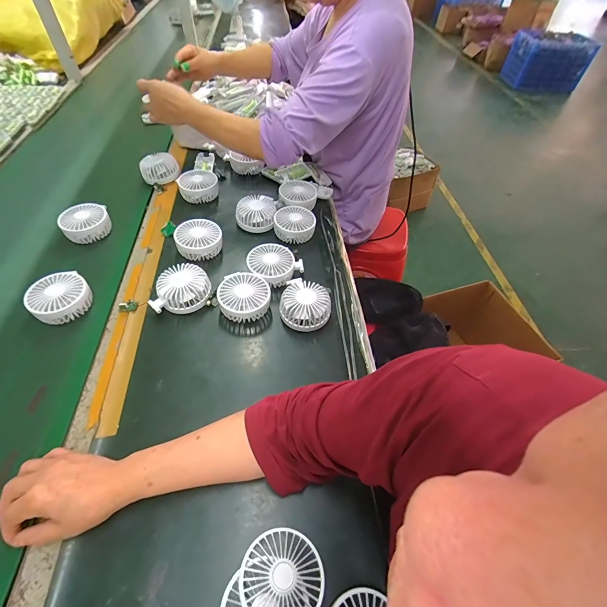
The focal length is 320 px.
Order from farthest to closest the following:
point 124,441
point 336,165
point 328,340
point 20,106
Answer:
1. point 20,106
2. point 336,165
3. point 328,340
4. point 124,441

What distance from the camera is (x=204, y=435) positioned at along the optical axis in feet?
1.272

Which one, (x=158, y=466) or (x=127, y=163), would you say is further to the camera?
(x=127, y=163)

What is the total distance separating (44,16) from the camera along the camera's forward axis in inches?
42.75

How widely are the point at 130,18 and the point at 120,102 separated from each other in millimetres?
1233

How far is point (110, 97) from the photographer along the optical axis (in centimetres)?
113.0

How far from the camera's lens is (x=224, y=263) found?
650 millimetres

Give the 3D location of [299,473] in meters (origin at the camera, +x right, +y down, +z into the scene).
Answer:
(-0.005, 0.200, 0.377)

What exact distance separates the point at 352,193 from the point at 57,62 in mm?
1243

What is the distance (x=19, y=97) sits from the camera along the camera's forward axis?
41.43 inches

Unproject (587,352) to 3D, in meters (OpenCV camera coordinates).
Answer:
(1.228, 0.212, 1.387)

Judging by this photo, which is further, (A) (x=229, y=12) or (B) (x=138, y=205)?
(A) (x=229, y=12)

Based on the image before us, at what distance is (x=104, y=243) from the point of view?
0.678 m

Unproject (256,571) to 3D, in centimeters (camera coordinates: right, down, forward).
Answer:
(-5.0, 28.2, 33.8)

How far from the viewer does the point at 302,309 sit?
53.2cm

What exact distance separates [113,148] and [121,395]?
2.438 ft

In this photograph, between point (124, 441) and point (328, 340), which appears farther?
point (328, 340)

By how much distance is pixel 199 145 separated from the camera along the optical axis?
889mm

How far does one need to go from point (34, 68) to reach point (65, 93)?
196 millimetres

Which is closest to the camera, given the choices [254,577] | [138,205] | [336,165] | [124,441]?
[254,577]

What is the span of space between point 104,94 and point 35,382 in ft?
3.732

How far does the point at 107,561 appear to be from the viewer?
1.123 feet

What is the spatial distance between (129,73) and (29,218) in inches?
38.45
